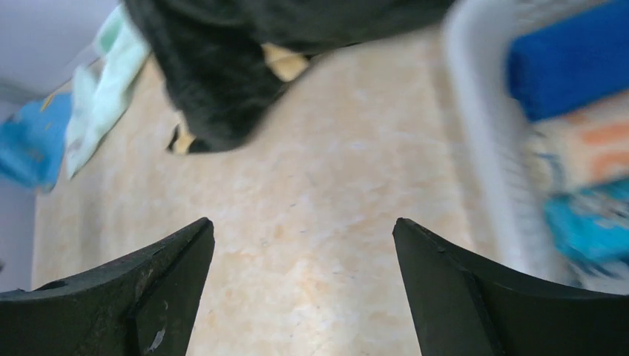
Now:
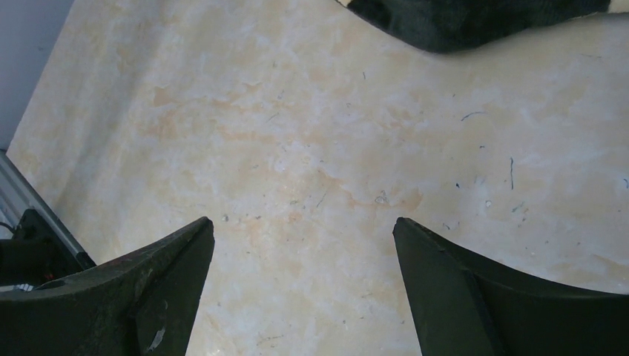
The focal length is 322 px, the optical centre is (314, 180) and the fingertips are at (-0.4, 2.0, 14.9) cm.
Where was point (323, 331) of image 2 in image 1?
out of view
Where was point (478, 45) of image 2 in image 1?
[248, 131]
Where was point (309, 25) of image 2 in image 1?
[177, 176]
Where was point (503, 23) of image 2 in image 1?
[250, 115]
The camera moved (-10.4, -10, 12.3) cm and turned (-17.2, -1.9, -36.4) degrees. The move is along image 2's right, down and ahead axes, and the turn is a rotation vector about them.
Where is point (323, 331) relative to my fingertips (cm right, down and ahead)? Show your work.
Same point in image 1: out of view, so can't triangulate
Estimated depth ≈ 28.5 cm
Right of the camera ≈ 0.7 cm
Down from the camera ≈ 13.5 cm
From the fingertips = (right, down, depth) - fingertips = (0.7, 13.5, 28.5) - (-0.4, 2.0, 14.9) = (1.1, 11.5, 13.6) cm
Between the fingers? no
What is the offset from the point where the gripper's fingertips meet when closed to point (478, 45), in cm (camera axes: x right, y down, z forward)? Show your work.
Same point in image 1: (248, 131)
Lens distortion: small
Corrected for the turn = (248, 131) rotated by (17.2, 1.9, 36.4) degrees = (330, 0)
Disparity in x = 330 - 478 = -148 px
Pixels from centre = 330 - 314 = 16 px
Depth = (focal length × move right - pixels from centre × move ahead) / disparity = (322 × (-10.4) - 16 × 12.3) / (-148) = (-3348.8 - 196.8) / (-148) = -3545.6 / (-148) = 24.0 cm
Right of the camera ≈ 12.3 cm
Down from the camera ≈ -10.2 cm
From the fingertips = (right, down, depth) - fingertips = (12.3, -10.2, 24.0) - (-0.4, 2.0, 14.9) = (12.7, -12.2, 9.1) cm
Between the fingers? no
